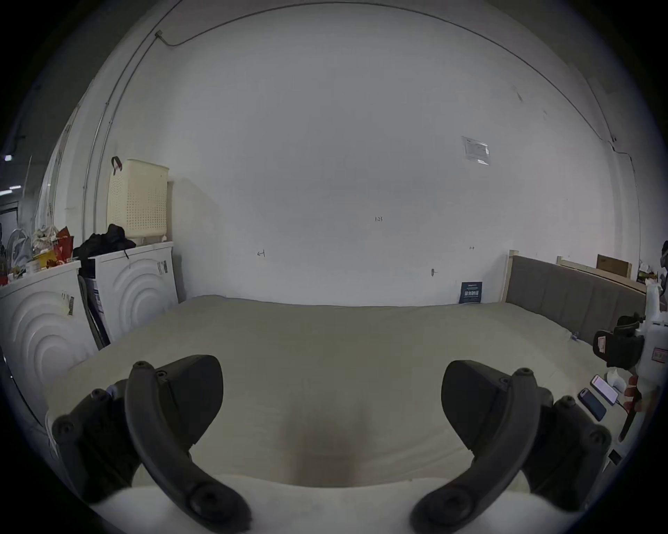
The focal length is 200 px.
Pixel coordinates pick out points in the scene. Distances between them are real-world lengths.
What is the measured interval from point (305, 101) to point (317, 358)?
50.70 inches

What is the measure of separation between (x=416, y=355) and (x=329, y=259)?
65.1cm

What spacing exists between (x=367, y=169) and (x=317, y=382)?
980mm

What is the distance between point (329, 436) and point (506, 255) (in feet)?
4.733

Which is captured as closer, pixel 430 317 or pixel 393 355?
pixel 393 355

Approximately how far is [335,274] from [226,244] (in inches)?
26.19

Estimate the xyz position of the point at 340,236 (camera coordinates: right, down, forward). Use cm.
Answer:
(3.3, -16.6, 102.2)

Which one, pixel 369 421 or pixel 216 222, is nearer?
pixel 369 421

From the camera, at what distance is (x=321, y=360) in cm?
55.7

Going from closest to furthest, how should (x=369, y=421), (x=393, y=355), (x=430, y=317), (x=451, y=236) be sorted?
(x=369, y=421)
(x=393, y=355)
(x=430, y=317)
(x=451, y=236)

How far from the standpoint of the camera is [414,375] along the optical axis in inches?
18.67

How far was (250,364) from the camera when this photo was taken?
0.511 metres

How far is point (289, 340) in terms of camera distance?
2.184ft

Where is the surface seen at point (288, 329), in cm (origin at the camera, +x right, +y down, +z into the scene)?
(-18.3, 24.6, 75.6)

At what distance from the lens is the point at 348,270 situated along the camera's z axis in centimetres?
105.4

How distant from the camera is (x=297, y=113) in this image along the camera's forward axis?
886 mm

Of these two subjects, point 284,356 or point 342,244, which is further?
point 342,244

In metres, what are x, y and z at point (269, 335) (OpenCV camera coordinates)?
(-0.246, 0.257, 0.695)

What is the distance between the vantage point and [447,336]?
0.667 meters

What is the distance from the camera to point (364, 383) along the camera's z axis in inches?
17.96

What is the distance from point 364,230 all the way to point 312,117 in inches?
28.24

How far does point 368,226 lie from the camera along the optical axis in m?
1.009

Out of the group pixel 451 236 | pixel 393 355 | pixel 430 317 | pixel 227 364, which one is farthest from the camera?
pixel 451 236
